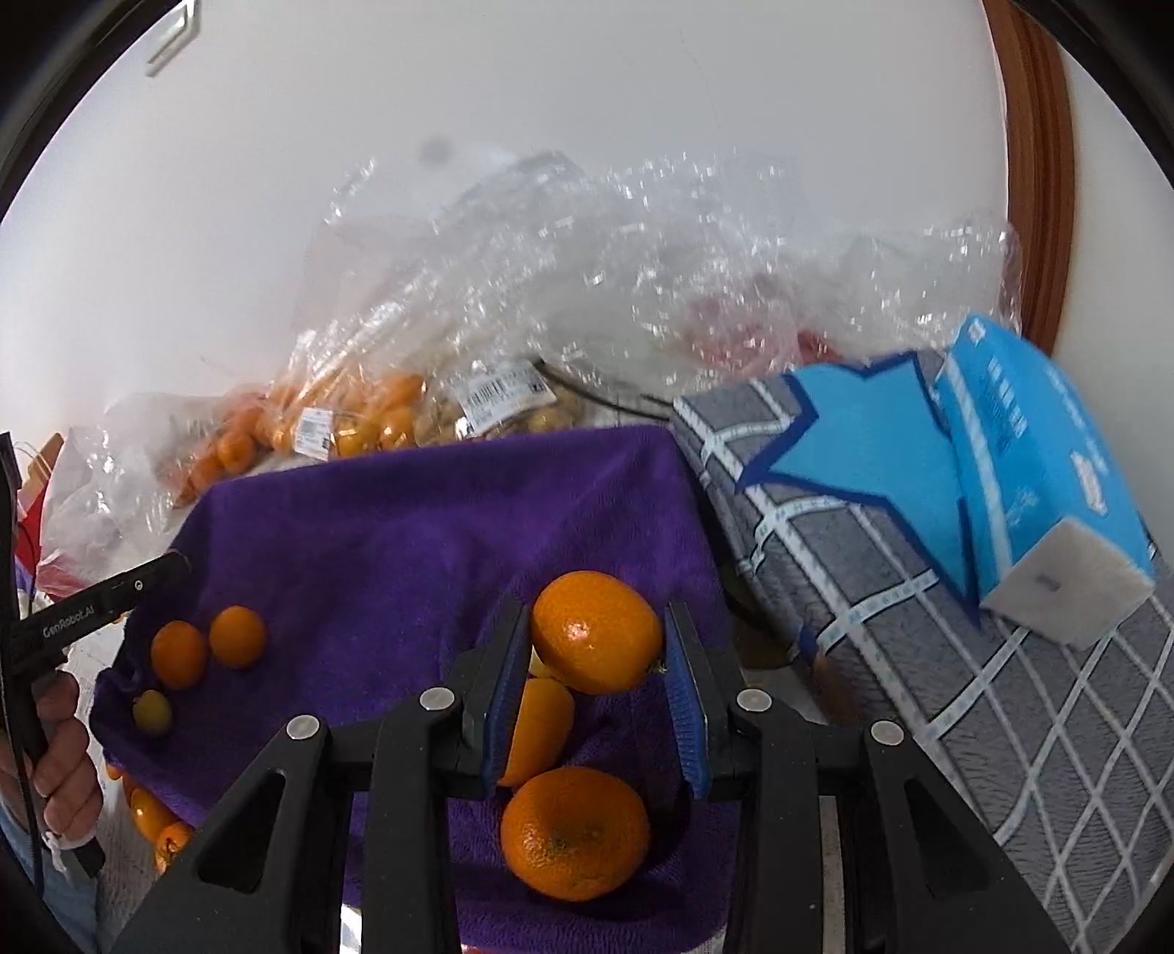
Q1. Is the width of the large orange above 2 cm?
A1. yes

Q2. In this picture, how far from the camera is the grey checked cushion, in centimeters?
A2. approx. 10.0 cm

